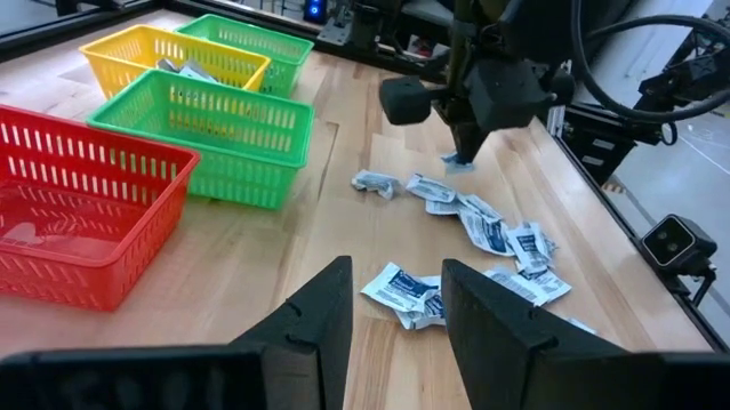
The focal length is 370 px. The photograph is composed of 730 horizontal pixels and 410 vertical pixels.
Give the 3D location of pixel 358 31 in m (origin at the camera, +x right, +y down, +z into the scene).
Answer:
(-0.013, -0.328, 0.700)

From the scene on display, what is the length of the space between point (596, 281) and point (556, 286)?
2.40 inches

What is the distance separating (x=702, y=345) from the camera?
12.54 inches

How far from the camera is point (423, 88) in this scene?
0.34 m

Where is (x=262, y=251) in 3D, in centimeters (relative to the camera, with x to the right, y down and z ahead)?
(-8.0, 3.7, 28.9)

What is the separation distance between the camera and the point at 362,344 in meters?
0.25

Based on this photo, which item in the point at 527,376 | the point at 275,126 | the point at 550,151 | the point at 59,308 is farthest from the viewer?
the point at 550,151

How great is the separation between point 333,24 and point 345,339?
801mm

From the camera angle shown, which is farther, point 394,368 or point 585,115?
point 585,115

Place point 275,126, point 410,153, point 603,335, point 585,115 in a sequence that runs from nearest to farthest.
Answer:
point 603,335
point 275,126
point 410,153
point 585,115

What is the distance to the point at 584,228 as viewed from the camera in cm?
43.5

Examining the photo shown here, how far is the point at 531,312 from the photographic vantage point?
7.2cm

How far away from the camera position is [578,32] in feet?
0.72

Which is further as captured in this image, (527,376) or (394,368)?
(394,368)

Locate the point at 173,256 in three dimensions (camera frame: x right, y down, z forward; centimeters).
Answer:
(-13.9, 3.7, 26.6)

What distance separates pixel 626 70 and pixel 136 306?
402.2 cm

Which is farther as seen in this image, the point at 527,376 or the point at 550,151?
the point at 550,151

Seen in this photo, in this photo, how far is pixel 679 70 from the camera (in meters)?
0.69

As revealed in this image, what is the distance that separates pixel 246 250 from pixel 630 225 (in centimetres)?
46.2

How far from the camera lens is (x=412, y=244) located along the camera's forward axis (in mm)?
338

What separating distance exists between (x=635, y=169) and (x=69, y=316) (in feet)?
10.82

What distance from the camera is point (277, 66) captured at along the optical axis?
0.48 m

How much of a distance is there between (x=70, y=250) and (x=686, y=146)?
3.91 metres
